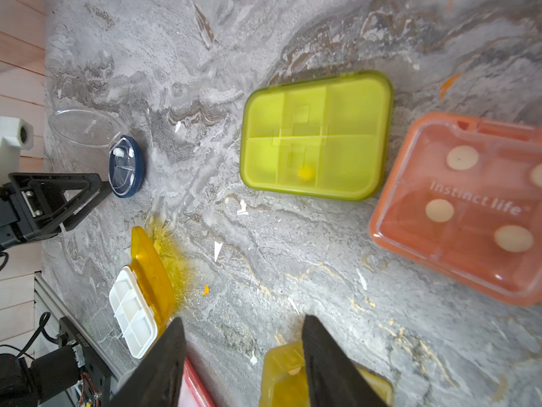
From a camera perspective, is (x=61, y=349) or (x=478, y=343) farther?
(x=61, y=349)

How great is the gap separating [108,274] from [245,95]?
324 millimetres

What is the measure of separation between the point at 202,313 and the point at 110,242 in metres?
0.202

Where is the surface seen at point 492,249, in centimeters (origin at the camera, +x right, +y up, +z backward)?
(10.1, -1.9, -11.7)

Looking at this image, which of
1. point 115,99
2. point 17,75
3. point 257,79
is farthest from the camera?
point 17,75

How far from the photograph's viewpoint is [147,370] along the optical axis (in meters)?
0.064

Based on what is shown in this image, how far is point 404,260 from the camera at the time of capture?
0.482 ft

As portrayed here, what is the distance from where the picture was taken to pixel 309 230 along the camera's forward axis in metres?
0.174

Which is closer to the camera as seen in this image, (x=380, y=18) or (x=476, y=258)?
(x=476, y=258)

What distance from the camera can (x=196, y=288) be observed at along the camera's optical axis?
0.764 ft

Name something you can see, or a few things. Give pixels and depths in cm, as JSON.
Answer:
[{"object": "orange pillbox", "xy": [483, 208], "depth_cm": 11.7}, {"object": "round dark pillbox", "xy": [127, 168], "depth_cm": 26.2}]

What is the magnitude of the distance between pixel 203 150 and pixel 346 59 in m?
0.141

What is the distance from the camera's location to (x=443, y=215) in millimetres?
124

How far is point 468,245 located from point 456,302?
0.036m

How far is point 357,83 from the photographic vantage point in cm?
13.5

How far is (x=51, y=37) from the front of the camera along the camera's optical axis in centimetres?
42.7

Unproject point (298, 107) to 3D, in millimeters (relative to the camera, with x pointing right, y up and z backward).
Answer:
(17, 59, -151)

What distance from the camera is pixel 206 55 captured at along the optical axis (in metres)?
0.218
